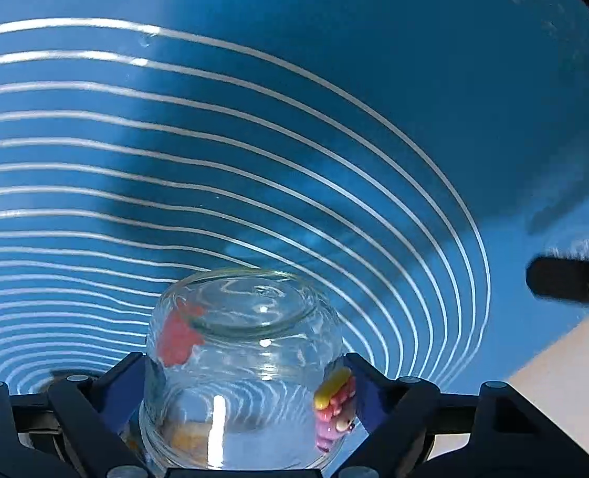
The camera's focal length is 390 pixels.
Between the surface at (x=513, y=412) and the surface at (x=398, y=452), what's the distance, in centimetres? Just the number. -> 3.5
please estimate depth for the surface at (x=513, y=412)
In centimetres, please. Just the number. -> 7.6
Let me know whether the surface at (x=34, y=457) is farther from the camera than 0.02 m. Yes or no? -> Yes.
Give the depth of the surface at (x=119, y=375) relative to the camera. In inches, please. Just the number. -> 4.3
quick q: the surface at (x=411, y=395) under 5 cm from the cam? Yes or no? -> No.
